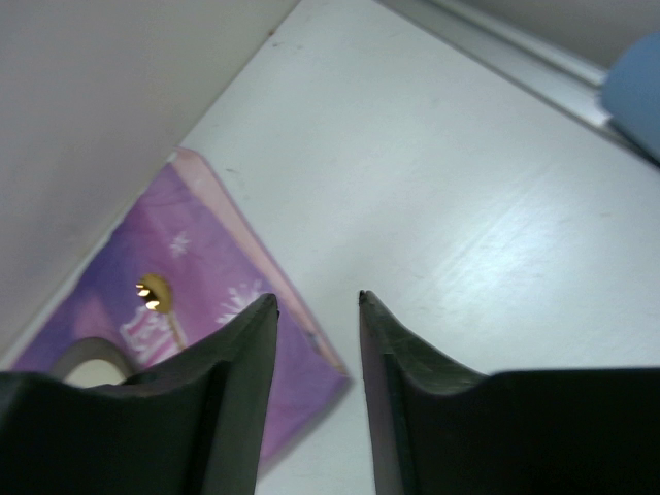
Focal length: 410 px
Guess how far point (33, 285) is from the lens. No need to be exact. Use a full sentence.
The z-distance from the camera to point (33, 285) is 594 millimeters.

Which sits closer to the camera, point (592, 266) or point (186, 61), in this frame? Use a full sentence.
Of point (592, 266) and point (186, 61), the shallower in depth is point (592, 266).

Kindly provide the distance between point (33, 285) and point (592, 75). No need to be exact. Tell me briefly.
Straight-line distance, point (33, 285) to point (592, 75): 732 millimeters.

Between point (549, 326) and point (441, 272), how far is it? No need to be exact. Use a full sentence.
The segment joining point (441, 272) and point (549, 326) has a length of 89 millimeters.

